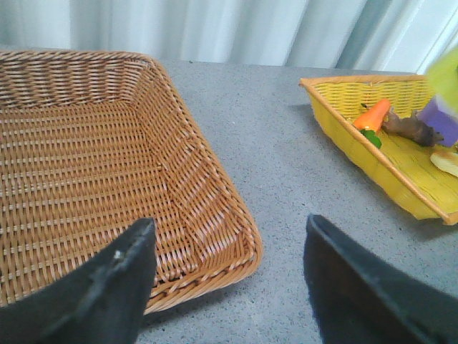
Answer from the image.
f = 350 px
how far left or right do the fingers have to go to be in line with the brown basket at (x=214, y=185)
1.1 centimeters left
